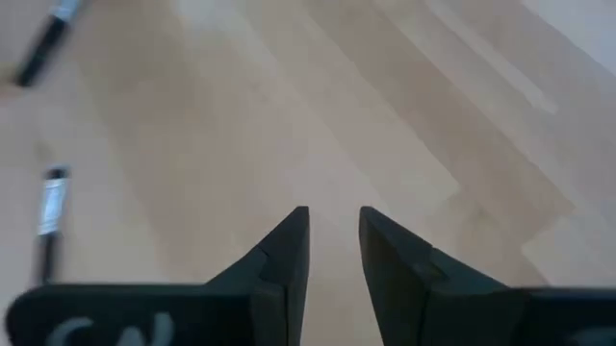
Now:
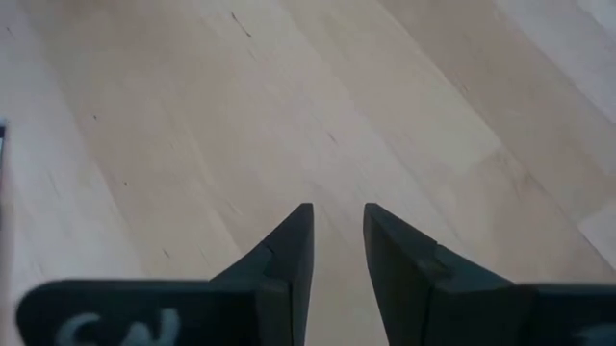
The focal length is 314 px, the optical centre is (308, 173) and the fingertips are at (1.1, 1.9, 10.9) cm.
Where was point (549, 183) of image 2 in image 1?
[498, 216]
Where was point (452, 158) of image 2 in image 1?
[422, 197]
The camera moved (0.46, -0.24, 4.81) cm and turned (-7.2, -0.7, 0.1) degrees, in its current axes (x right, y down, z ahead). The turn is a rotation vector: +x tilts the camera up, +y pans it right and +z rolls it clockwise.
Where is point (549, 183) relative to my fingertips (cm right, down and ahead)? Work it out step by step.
Same point in image 1: (498, 216)
Lens distortion: small
Corrected for the turn = (498, 216) rotated by (7.2, 0.7, -0.1) degrees = (502, 176)
Shift in x = 502 - 549 = -47 px
Pixels from centre = 502 - 308 = 194 px
Depth = (focal length * move right - pixels from centre * move ahead) / shift = (314 * 0.46 - 194 * 4.81) / (-47) = (144.44 - 933.14) / (-47) = -788.7 / (-47) = 16.8 cm
Right of the camera ~ 13.1 cm
Down from the camera ~ 0.5 cm
From the fingertips = (right, down, depth) - fingertips = (13.1, 0.5, 16.8) - (1.1, 1.9, 10.9) = (12.0, -1.4, 5.9) cm
Between the fingers? no
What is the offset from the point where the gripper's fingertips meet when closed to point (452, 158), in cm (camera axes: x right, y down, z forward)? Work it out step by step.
Same point in image 1: (422, 197)
Lens distortion: small
Corrected for the turn = (422, 197) rotated by (7.2, 0.7, -0.1) degrees = (426, 157)
Shift in x = 426 - 452 = -26 px
Pixels from centre = 426 - 308 = 118 px
Depth = (focal length * move right - pixels from centre * move ahead) / shift = (314 * 0.46 - 118 * 4.81) / (-26) = (144.44 - 567.58) / (-26) = -423.14 / (-26) = 16.3 cm
Right of the camera = (x - centre x) * depth / focal length = (452 - 308) * 16.3 / 314 = 7.5 cm
Down from the camera = (y - centre y) * depth / focal length = (158 - 173) * 16.3 / 314 = -0.8 cm
From the fingertips = (right, down, depth) - fingertips = (7.5, -0.8, 16.3) - (1.1, 1.9, 10.9) = (6.4, -2.7, 5.4) cm
Between the fingers? no
